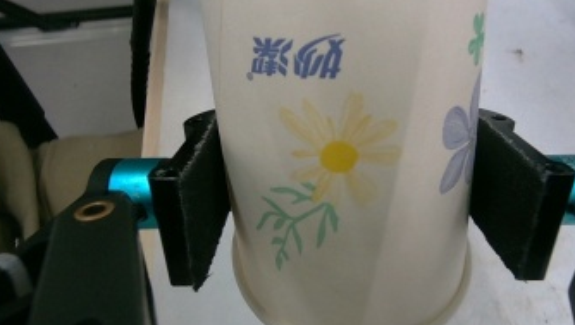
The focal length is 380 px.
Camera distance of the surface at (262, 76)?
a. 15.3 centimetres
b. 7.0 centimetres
b
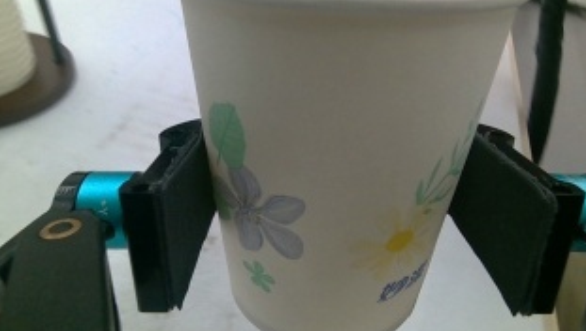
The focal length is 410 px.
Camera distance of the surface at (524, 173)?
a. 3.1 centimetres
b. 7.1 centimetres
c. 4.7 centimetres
b
